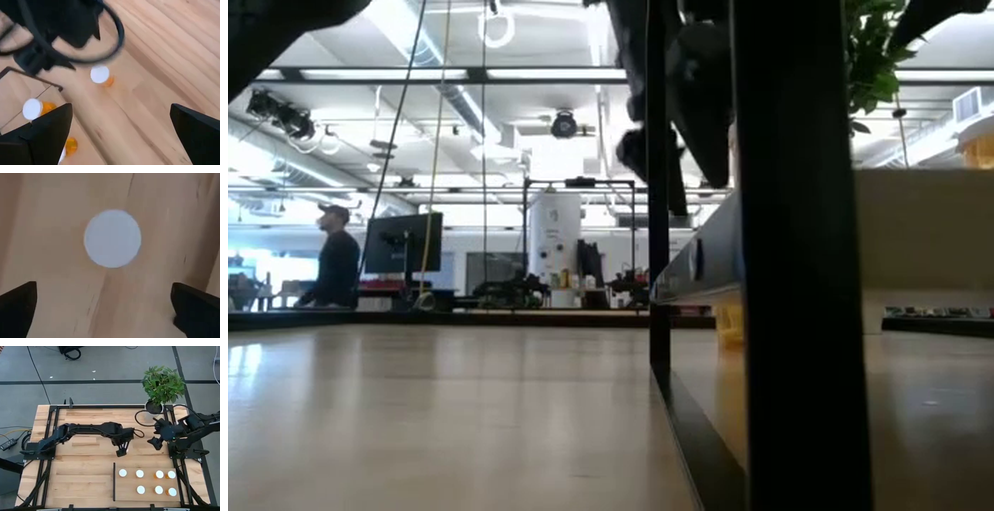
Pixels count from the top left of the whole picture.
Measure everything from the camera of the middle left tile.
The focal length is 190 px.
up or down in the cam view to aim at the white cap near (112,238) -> Up
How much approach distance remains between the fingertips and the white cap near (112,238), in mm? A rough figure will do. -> 45 millimeters
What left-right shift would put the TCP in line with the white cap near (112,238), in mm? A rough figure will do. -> 6 millimeters right
